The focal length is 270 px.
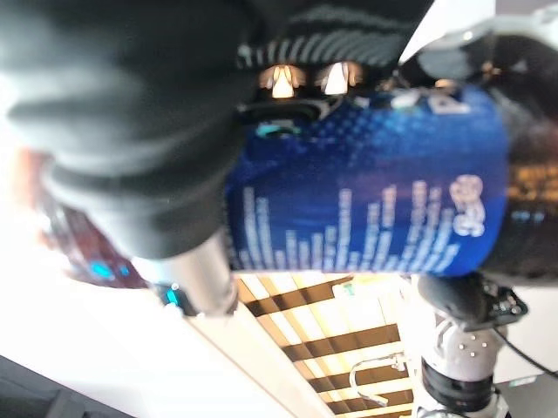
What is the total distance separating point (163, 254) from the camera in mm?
72

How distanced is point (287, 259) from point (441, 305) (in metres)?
0.08

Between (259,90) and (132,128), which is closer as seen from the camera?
(132,128)

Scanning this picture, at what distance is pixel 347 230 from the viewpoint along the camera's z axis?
0.08m

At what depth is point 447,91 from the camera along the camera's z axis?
0.283 feet

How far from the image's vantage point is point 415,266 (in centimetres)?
8.0

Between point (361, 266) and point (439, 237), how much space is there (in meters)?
0.02

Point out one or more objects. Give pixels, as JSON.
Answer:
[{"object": "blue label", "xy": [366, 200]}]

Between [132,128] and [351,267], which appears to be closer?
[132,128]

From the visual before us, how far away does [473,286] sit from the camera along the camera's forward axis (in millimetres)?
110

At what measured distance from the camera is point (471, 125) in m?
0.08

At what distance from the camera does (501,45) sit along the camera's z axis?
69mm

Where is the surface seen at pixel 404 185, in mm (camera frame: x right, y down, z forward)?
(46, -12, 92)

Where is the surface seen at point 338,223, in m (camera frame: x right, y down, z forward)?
(0.021, 0.000, 0.080)

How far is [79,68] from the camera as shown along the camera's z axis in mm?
46

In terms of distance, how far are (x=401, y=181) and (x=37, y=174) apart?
114 mm
